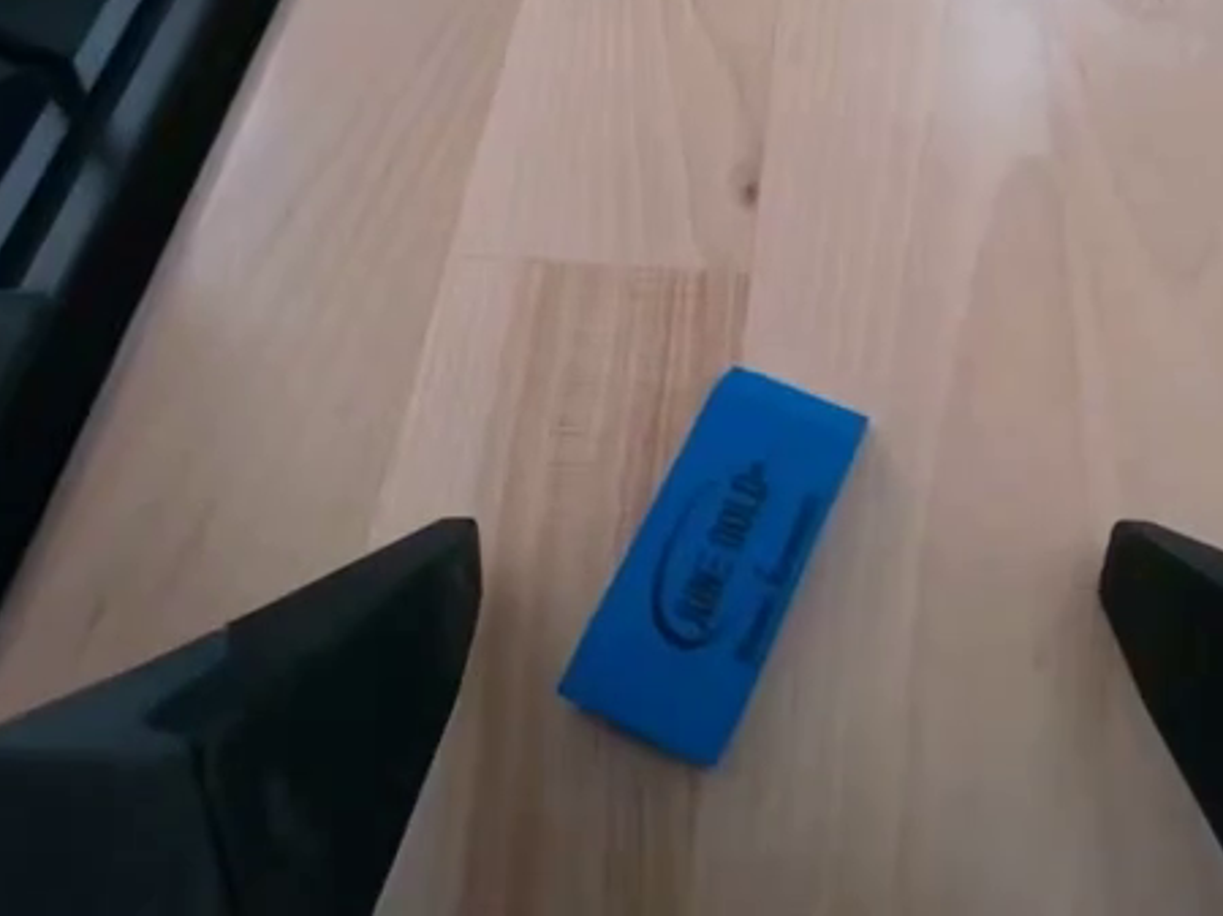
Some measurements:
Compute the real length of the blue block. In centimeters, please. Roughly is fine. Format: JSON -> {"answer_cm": 4}
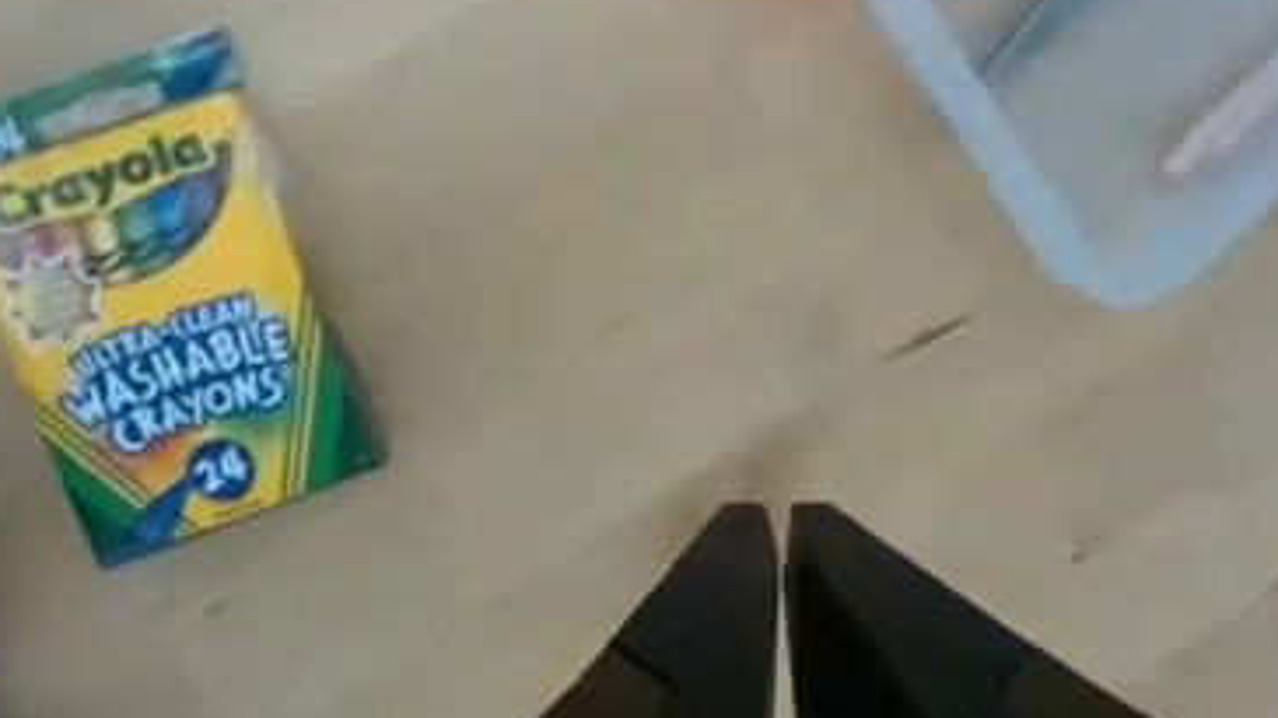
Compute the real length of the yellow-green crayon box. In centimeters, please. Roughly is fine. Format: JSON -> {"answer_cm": 12}
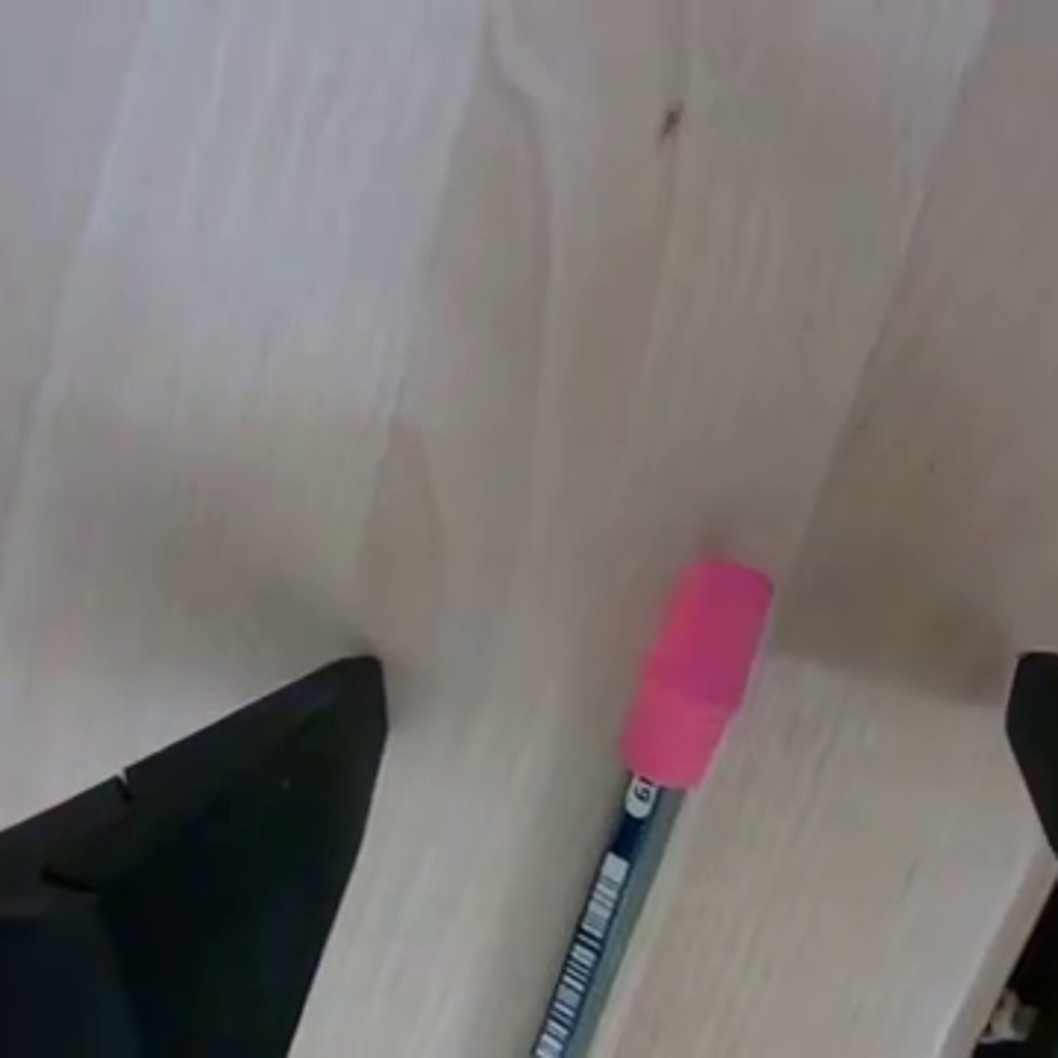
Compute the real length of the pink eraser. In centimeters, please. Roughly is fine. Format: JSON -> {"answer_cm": 3}
